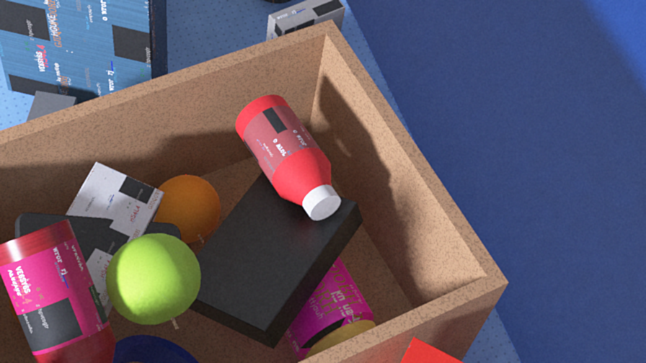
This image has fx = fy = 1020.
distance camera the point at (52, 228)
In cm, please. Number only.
74.9
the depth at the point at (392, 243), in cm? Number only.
97.5
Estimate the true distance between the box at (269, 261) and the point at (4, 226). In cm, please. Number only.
25.5
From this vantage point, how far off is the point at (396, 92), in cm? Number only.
185.8
